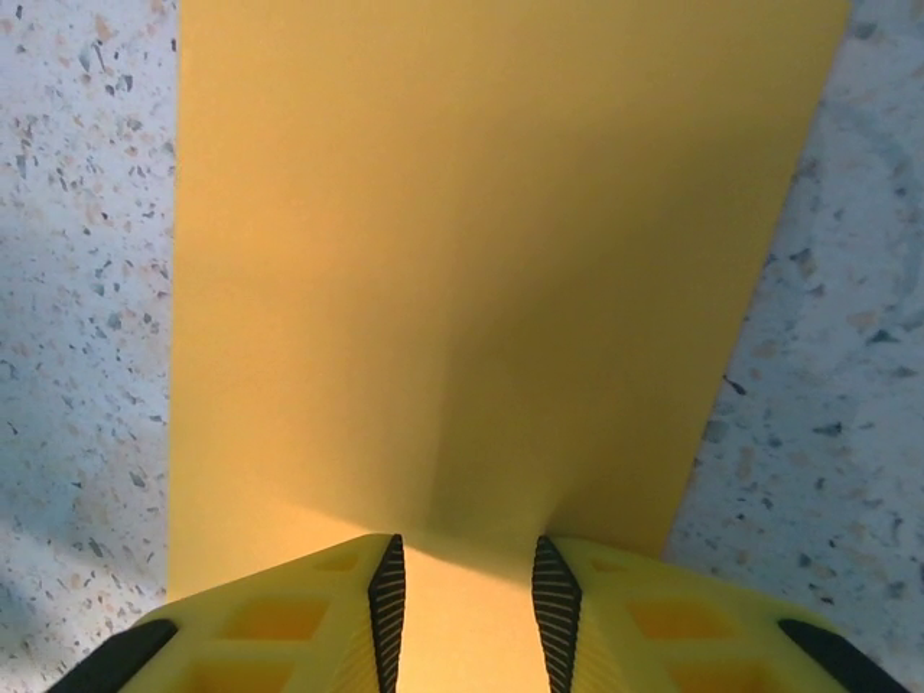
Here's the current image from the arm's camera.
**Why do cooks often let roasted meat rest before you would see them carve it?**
Resting helps the meat hold on to its juices when it is cut.

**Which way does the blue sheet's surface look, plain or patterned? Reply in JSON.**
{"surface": "plain", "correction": "The sheet is yellow-orange, not blue."}

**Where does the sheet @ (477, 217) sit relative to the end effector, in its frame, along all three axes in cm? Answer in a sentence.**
The three-part move needed to put the fingertips on the sheet @ (477, 217) is 0.0 cm right, 5.3 cm up and 1.5 cm forward.

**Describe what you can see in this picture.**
A plain yellow-orange sheet lies on a pale speckled surface, with my two yellow gripper fingers with dark ridged tips reaching in from the bottom.

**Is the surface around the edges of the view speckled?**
Yes, it is pale with many small dark and tan flecks.

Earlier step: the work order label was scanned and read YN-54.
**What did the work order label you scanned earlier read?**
The work order label read YN-54.

